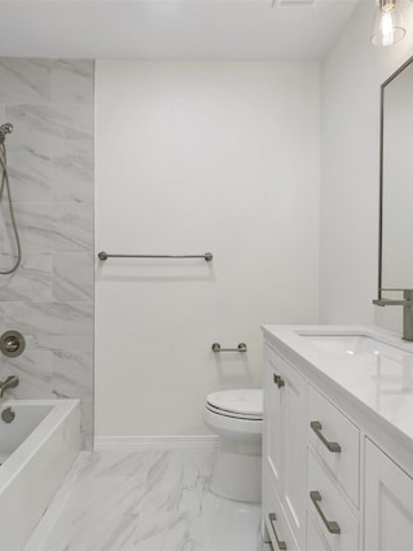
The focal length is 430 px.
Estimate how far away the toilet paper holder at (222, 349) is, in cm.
256.6
